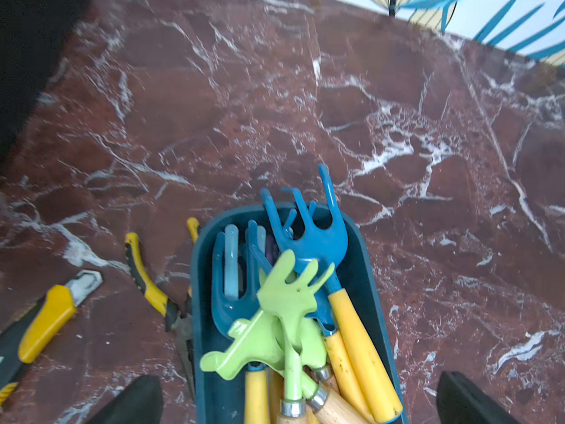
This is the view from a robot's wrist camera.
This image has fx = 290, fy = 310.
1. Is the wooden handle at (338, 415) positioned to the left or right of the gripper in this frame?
right
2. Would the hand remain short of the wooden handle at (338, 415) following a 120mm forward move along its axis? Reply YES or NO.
NO
